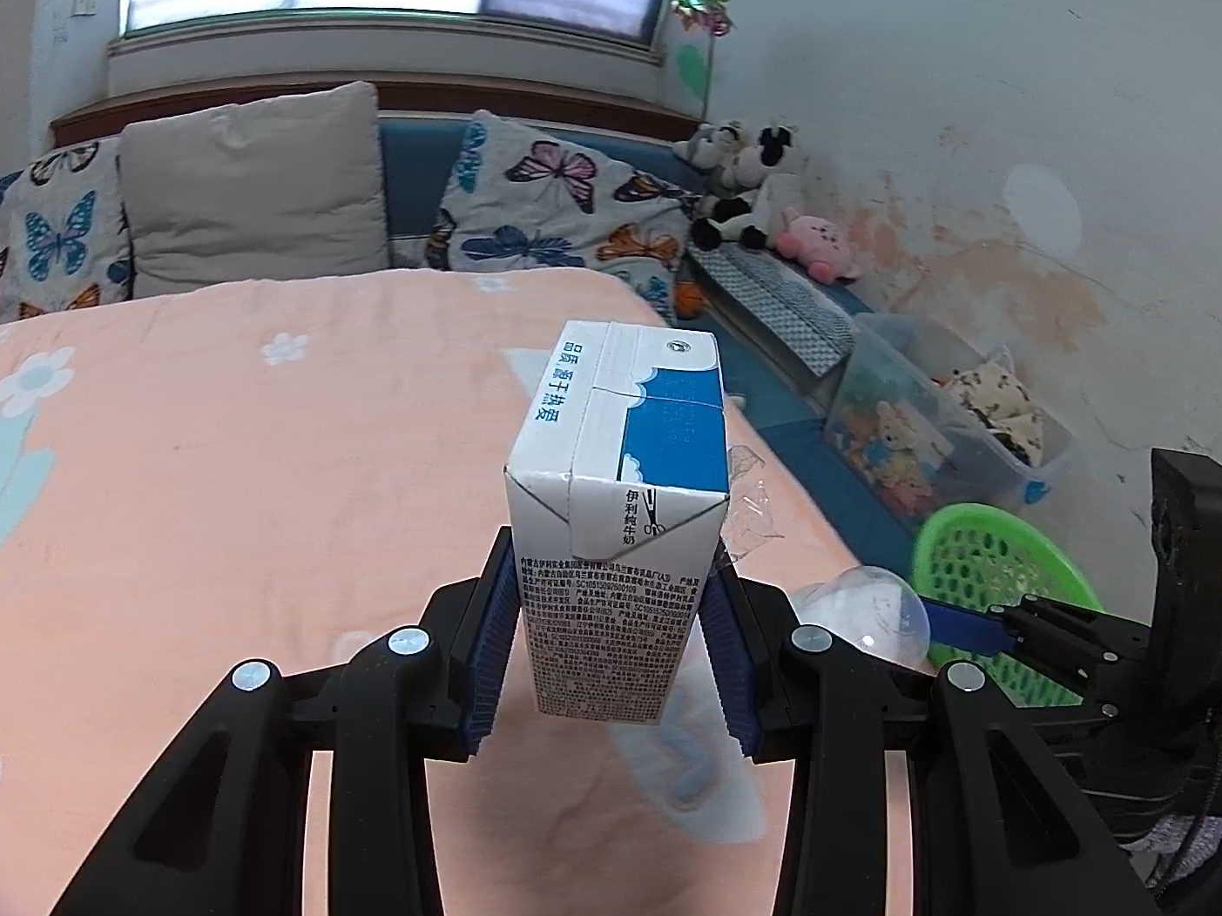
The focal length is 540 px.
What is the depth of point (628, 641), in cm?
11.4
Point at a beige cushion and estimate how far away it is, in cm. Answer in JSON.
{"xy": [264, 189], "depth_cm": 83.4}
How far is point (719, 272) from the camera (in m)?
1.274
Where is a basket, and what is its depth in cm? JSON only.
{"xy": [975, 558], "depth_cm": 40.9}
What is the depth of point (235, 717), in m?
0.053
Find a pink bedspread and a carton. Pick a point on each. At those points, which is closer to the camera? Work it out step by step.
Pink bedspread: pixel (220, 475), depth ≈ 26.0 cm
Carton: pixel (617, 464), depth ≈ 9.4 cm
Compare the depths: 9.4 < 26.0
Closer: carton
